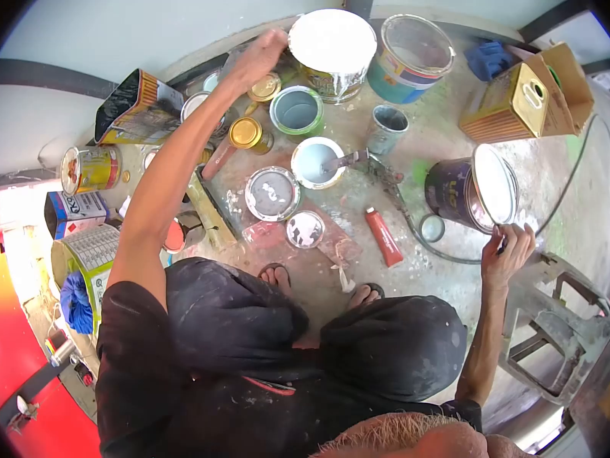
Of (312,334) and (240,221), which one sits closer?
(240,221)

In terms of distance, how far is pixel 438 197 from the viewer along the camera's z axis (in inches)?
19.33

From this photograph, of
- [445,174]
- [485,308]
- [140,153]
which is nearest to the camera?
[485,308]

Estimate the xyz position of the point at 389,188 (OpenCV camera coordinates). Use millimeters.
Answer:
(194, -96, 515)

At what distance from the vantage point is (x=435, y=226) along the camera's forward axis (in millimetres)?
576

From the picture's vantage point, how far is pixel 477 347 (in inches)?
12.94

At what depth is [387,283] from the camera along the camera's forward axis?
622mm

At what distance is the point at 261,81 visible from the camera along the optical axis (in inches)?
16.53

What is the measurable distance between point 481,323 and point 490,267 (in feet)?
0.414

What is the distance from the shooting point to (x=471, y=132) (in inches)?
18.54

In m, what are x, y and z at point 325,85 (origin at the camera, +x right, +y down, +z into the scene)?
(0.041, -0.295, 0.417)

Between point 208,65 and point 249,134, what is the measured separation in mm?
238

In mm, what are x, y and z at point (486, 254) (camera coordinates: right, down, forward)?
(329, 42, 330)

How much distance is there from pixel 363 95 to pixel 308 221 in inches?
14.28

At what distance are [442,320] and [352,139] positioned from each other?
0.469 meters

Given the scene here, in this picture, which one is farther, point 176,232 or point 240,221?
point 240,221

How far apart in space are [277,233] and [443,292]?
20.77 inches

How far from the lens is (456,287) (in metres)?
0.607

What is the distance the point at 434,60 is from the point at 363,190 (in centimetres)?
39.6

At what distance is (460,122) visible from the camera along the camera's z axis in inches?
19.75

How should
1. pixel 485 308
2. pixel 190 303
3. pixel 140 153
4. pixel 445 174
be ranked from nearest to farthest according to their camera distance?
pixel 190 303
pixel 485 308
pixel 445 174
pixel 140 153

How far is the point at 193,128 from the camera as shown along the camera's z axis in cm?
28.1

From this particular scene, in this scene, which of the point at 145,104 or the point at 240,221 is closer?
the point at 145,104
